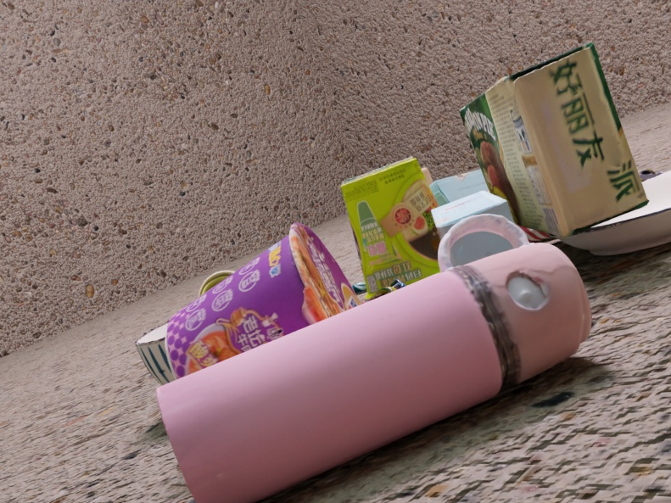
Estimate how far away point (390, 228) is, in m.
0.720
